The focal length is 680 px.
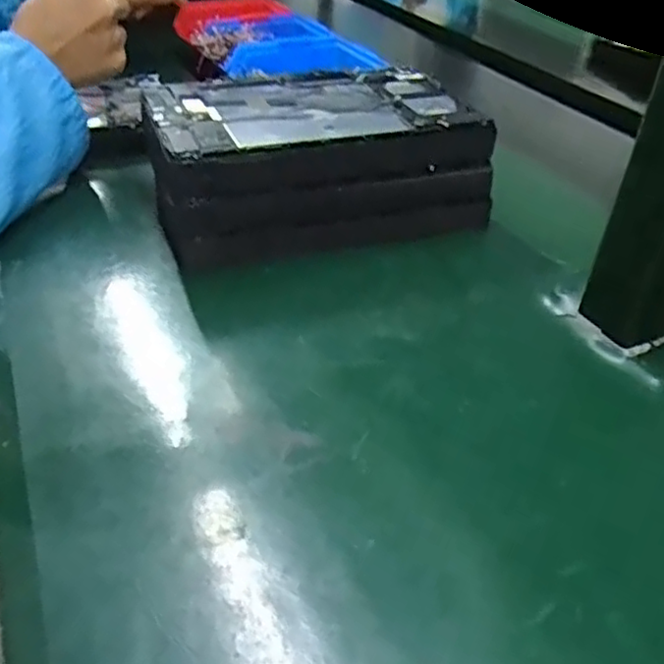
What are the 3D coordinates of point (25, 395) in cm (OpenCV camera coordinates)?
(-16.5, 3.4, 36.5)

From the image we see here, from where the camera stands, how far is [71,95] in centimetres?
55.9

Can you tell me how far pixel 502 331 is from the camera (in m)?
0.430

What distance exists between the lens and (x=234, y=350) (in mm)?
415

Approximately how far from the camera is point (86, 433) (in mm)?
339

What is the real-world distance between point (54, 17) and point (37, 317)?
29.2 cm

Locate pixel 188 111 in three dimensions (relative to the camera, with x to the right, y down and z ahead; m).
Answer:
(-0.107, -0.164, 0.504)

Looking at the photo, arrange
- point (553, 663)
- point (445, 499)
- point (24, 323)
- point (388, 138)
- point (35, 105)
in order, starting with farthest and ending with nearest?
point (35, 105) > point (388, 138) > point (24, 323) > point (445, 499) > point (553, 663)

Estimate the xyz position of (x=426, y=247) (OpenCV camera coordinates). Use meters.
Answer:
(0.071, -0.063, 0.506)

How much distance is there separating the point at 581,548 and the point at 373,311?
7.82 inches

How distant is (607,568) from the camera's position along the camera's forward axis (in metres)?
0.292

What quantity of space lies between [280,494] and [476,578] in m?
0.095

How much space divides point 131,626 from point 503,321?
28.3cm

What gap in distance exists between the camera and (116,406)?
35.6 centimetres

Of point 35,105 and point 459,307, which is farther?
point 35,105

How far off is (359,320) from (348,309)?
0.048 ft

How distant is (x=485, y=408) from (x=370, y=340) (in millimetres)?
83

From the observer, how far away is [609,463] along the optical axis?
0.345 meters

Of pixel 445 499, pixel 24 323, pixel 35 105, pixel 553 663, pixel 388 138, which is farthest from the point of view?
pixel 35 105

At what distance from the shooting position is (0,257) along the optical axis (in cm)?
47.6

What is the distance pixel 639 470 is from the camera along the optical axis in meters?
0.339

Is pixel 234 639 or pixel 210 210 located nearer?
pixel 234 639

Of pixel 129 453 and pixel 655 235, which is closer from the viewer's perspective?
pixel 129 453
